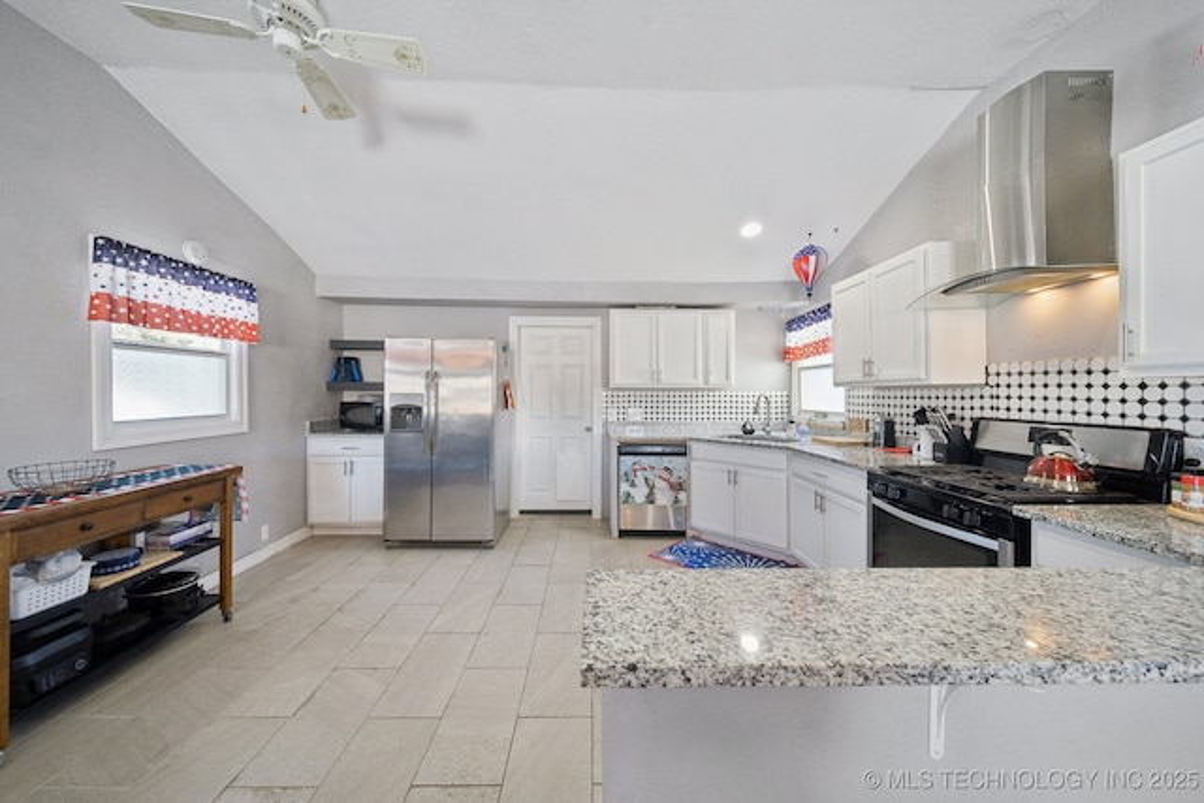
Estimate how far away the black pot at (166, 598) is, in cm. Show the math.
Edge pixels: (129, 608), (202, 585)
Real span ≈ 37.7 cm
Apparent span = √((202 - 129)² + (608 - 585)²) = 77 px
Focal length ≈ 470 px
Depth = focal length · real span / apparent span = 470 · 37.7 / 77 = 230.1 cm
